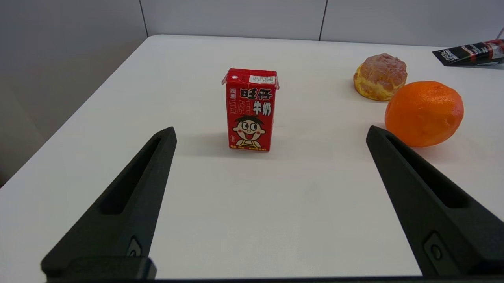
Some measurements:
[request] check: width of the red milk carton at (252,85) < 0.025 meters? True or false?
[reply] false
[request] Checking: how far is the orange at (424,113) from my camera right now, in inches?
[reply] 11 inches
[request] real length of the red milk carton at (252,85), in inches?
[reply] 3 inches
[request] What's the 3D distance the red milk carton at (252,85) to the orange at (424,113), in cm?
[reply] 19 centimeters
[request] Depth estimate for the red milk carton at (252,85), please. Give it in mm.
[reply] 243 millimeters
